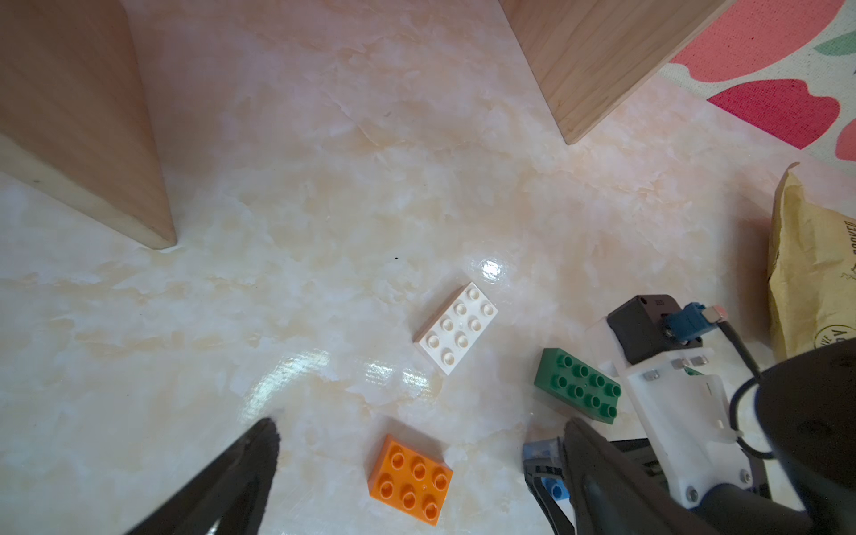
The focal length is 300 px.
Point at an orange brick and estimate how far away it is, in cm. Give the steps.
Position in the image: (411, 475)
Endpoints: (375, 463), (446, 497)
Apparent span = sqrt((446 - 375)**2 + (497 - 463)**2) = 79 px
Actual span ~ 5.1 cm
Distance from the camera = focal length * actual span / apparent span = 300 * 5.1 / 79 = 19.4 cm
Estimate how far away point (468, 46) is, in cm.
33.4
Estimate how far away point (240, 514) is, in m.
0.079
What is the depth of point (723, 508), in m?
0.142
